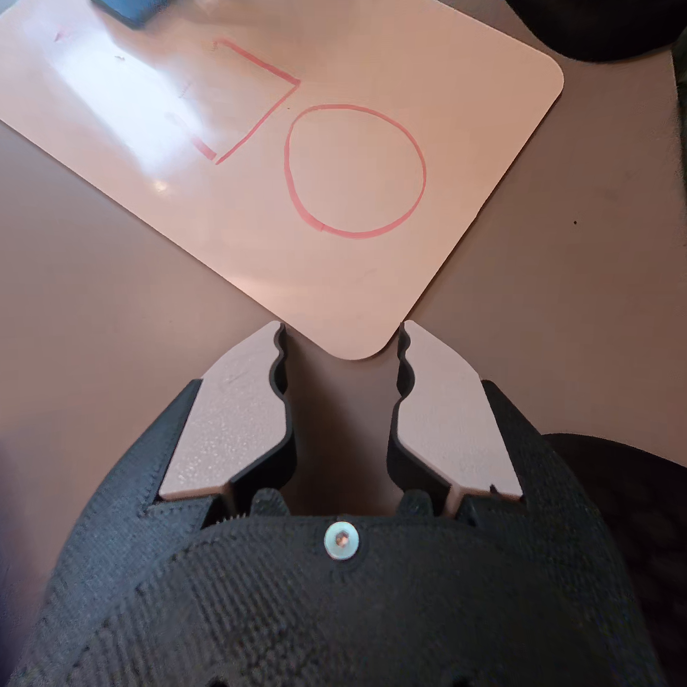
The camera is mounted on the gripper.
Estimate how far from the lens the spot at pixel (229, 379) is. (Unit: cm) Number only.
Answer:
9.1
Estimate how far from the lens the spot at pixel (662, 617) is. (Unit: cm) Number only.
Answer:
10.6
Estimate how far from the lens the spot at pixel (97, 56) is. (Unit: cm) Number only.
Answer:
18.1
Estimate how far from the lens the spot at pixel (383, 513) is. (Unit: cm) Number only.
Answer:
13.0
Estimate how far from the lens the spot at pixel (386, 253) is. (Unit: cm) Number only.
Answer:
15.5
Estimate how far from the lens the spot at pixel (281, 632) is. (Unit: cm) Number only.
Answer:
4.0
